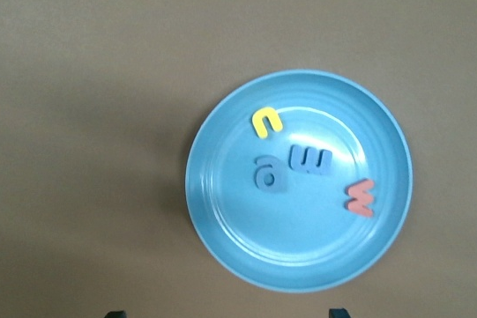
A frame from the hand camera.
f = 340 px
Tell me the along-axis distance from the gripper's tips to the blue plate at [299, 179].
156 mm.
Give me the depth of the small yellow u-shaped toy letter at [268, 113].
296 mm.
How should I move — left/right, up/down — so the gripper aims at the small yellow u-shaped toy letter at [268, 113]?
Right: 27 mm, up: 110 mm.
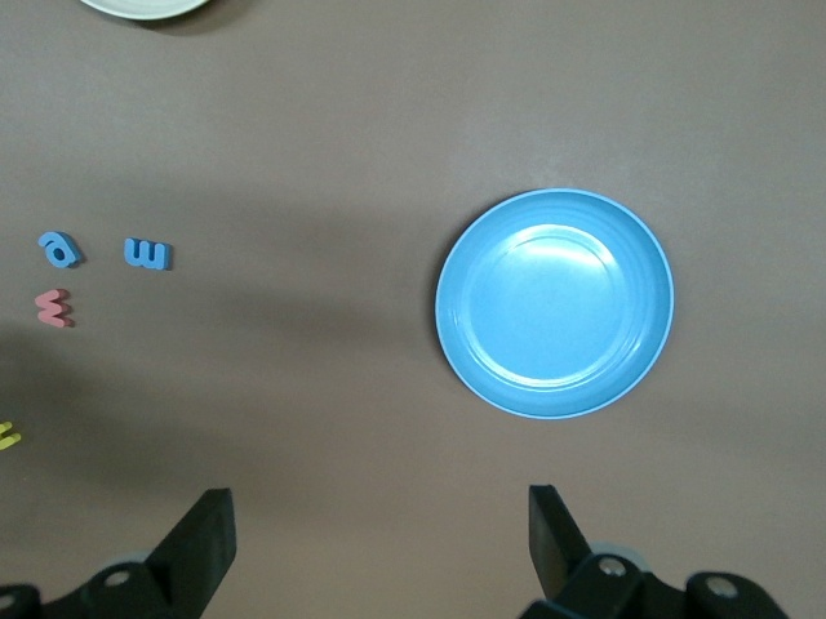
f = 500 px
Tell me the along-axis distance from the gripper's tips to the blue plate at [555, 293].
274 mm.
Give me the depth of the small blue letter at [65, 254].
450 mm.
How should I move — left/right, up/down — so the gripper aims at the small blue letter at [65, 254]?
Left: 305 mm, up: 78 mm.
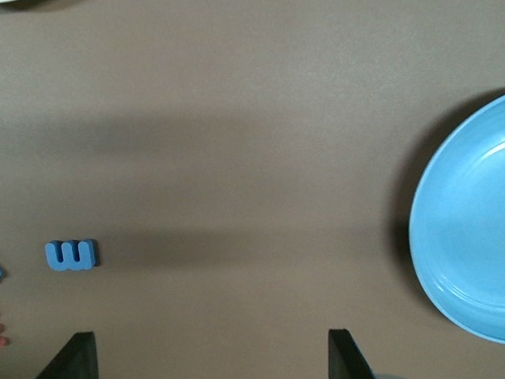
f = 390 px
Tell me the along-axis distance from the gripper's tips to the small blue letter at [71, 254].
150 mm.
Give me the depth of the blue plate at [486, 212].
295 mm.
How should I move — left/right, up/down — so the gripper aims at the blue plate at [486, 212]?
Right: 199 mm, up: 30 mm.
